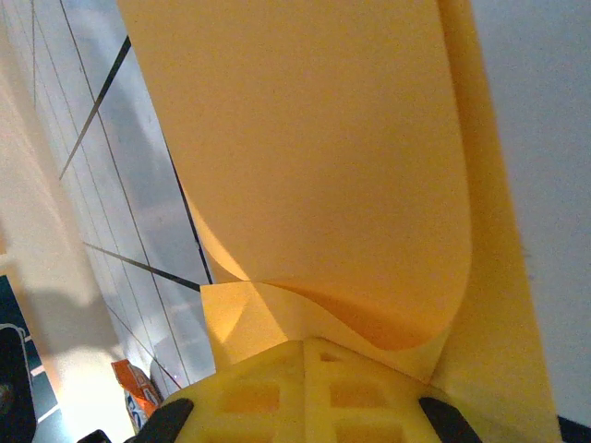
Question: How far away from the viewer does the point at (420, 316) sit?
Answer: approx. 2.5 in

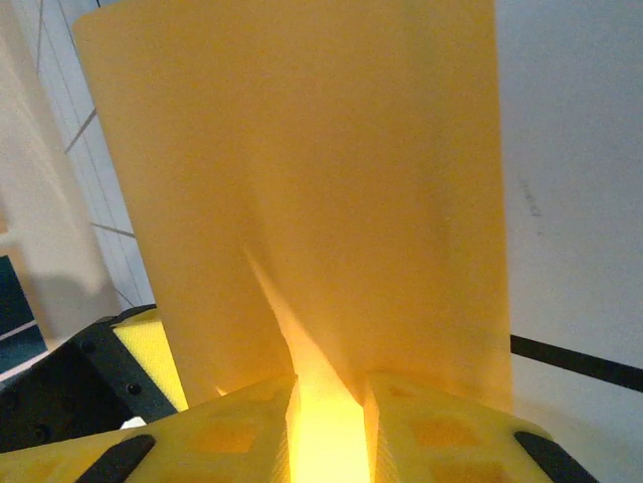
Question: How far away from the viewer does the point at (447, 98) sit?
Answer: approx. 2.6 in

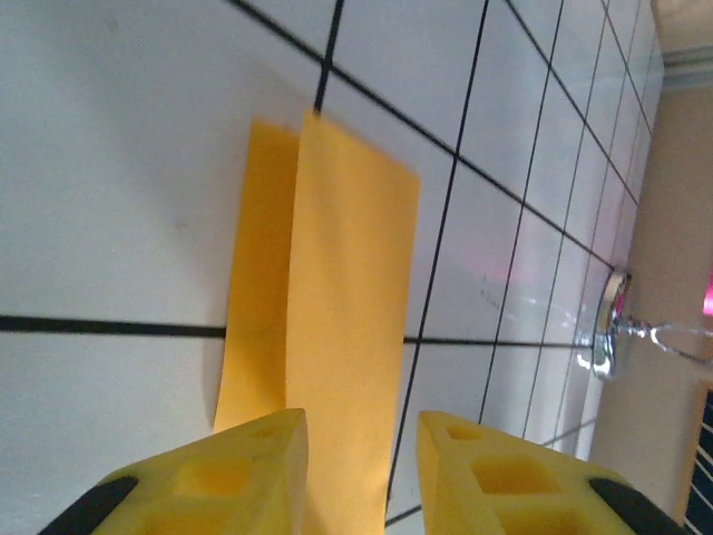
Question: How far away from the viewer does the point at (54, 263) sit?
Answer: approx. 4.2 in

